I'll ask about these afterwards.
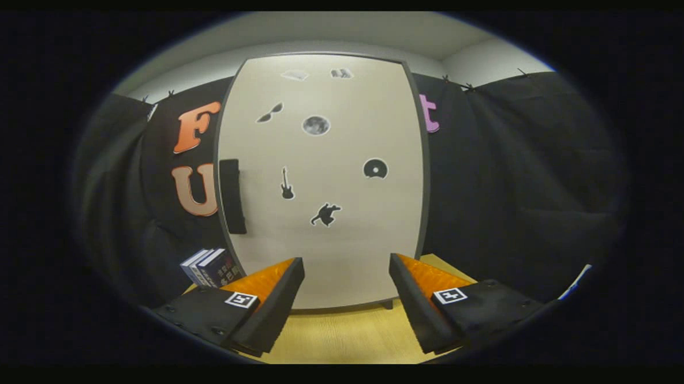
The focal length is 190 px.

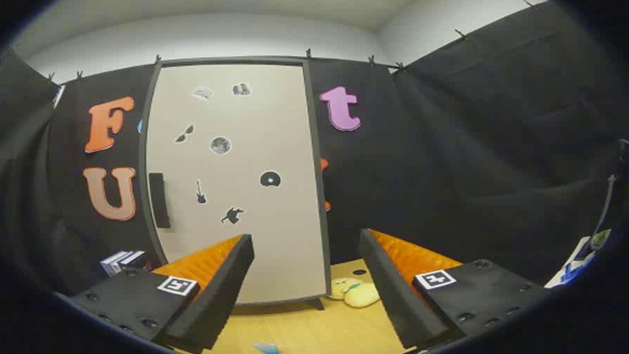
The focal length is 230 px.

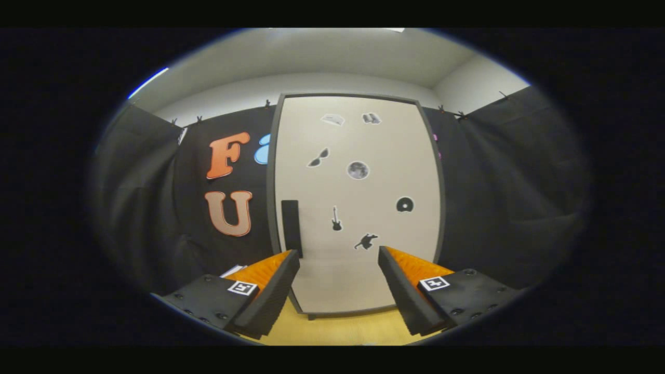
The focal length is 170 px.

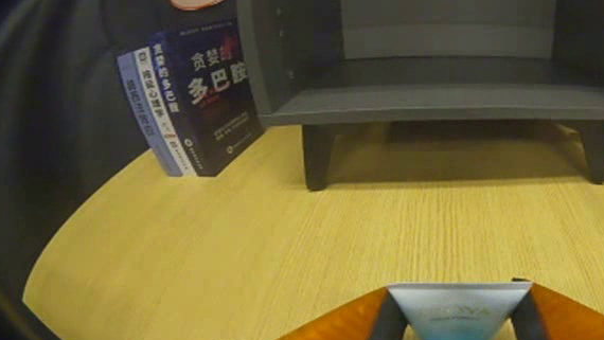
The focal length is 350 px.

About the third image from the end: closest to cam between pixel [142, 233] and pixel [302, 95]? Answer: pixel [302, 95]
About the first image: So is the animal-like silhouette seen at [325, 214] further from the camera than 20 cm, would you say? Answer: yes
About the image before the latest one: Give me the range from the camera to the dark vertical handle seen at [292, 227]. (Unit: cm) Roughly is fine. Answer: 32 cm
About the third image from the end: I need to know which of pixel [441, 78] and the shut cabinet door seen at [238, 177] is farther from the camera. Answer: pixel [441, 78]
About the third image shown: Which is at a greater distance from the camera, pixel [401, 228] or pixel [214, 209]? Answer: pixel [214, 209]
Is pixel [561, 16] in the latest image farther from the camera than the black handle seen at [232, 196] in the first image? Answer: yes
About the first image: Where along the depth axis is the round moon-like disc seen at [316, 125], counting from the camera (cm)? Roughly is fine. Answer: 25 cm
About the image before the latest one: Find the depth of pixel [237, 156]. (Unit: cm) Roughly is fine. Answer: 84 cm
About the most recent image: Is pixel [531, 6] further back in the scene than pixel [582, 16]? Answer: yes
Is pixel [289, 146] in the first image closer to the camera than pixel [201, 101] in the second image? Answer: yes
